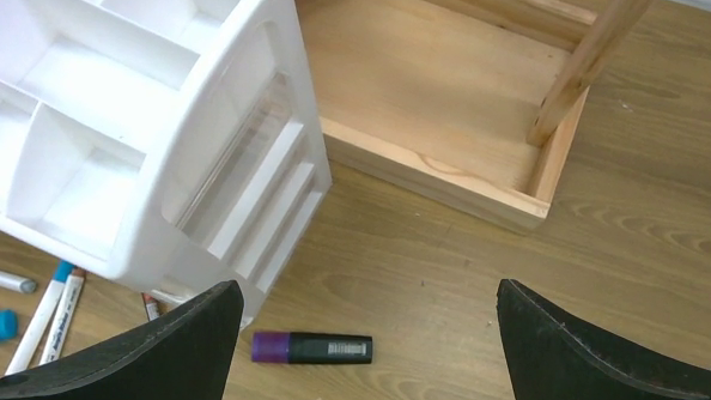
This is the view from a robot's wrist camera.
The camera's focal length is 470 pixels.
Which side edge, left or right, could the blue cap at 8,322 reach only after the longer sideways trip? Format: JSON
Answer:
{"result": "right"}
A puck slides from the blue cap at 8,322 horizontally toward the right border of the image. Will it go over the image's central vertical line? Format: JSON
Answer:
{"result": "yes"}
